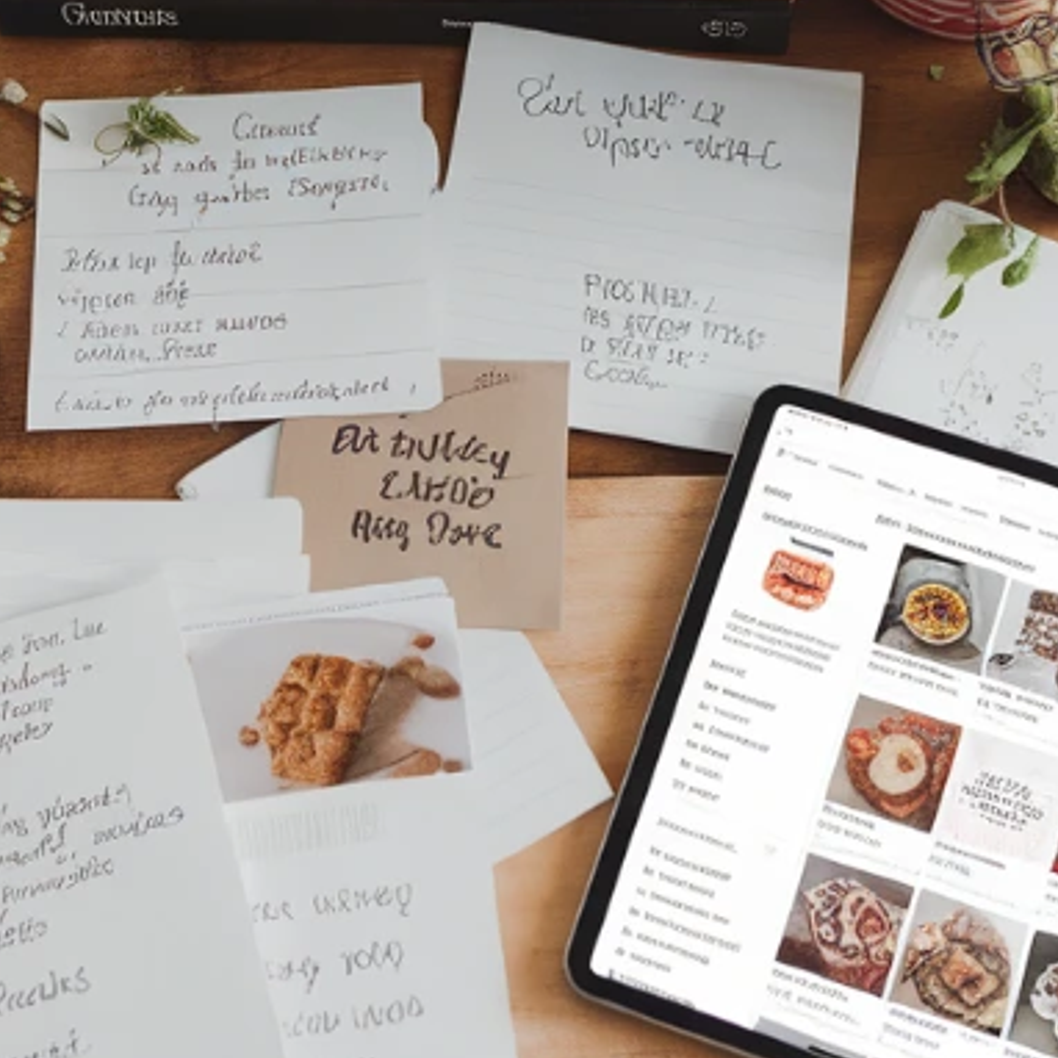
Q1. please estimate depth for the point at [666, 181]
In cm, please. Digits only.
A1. 105.6

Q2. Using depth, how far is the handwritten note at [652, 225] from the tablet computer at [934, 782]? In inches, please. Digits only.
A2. 8.1

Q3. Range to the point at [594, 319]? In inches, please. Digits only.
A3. 40.6

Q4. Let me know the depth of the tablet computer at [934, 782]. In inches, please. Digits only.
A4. 37.3

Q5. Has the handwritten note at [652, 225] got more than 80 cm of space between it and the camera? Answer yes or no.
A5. Yes

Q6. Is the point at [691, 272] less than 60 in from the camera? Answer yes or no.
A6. Yes

